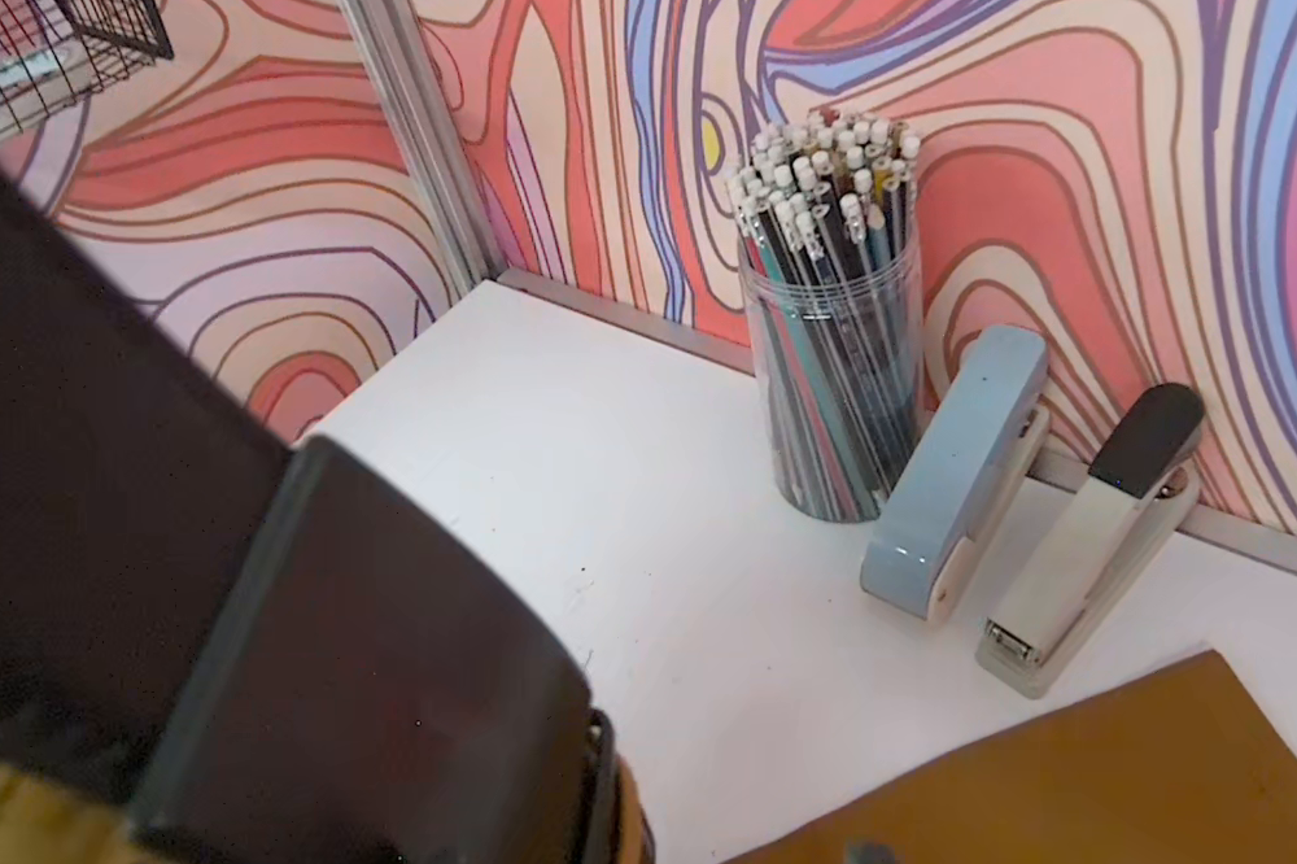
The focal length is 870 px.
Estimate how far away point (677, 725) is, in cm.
41.7
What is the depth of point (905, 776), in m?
0.379
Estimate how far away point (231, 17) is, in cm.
57.3
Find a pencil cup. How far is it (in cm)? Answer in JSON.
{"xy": [833, 336], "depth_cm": 40.2}
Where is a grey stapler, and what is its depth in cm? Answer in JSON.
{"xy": [1136, 498], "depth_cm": 39.3}
